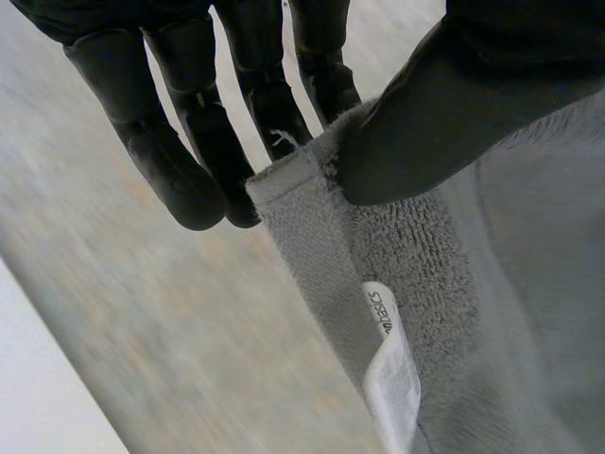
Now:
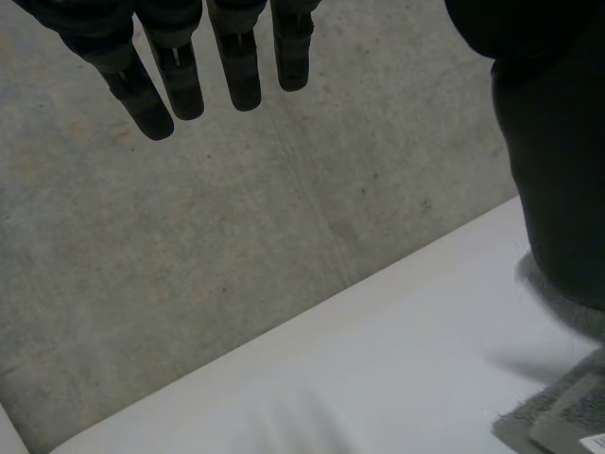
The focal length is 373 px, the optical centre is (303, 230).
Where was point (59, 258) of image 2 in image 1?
[224, 387]
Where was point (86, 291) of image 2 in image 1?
[256, 417]
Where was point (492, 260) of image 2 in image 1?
out of view
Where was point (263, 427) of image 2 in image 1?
out of view
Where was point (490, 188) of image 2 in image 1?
out of view
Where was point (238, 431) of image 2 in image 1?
out of view
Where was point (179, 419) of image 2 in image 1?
out of view
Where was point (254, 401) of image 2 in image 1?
out of view
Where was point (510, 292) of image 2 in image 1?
out of view
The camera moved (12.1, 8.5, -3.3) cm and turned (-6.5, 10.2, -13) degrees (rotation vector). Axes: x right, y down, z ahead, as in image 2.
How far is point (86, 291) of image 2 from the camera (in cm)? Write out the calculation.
In image 1: (256, 417)
Lens distortion: small
Corrected for the turn = (256, 417) rotated by (6.5, -10.2, 13) degrees = (154, 352)
Disparity in x = 154 - 86 = 68 px
Pixels from centre = 154 - 303 = -149 px
Depth = (focal length * move right - pixels from centre * move ahead) / disparity = (373 * 12.1 - (-149) * (-3.3)) / 68 = (4513.3 - 491.7) / 68 = 4021.6 / 68 = 59.1 cm
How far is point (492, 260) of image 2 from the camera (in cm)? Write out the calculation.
In image 1: out of view, so can't triangulate
Depth by eye: about 51.5 cm
